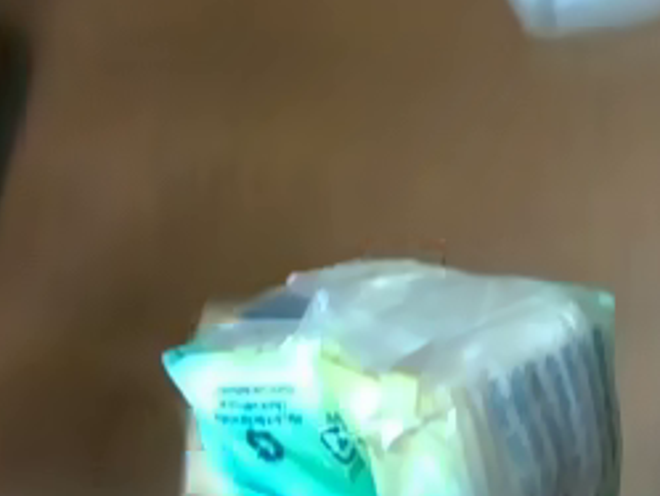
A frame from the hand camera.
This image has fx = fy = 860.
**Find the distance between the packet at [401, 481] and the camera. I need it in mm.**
About 83 mm.

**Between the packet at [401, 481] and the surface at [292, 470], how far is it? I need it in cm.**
The distance is about 2.0 cm.

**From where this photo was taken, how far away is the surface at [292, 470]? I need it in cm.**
Roughly 10.0 cm from the viewpoint.

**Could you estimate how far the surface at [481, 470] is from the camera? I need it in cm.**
8.0 cm.

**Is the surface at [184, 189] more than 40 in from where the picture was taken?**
no

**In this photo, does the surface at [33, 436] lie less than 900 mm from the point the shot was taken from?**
yes

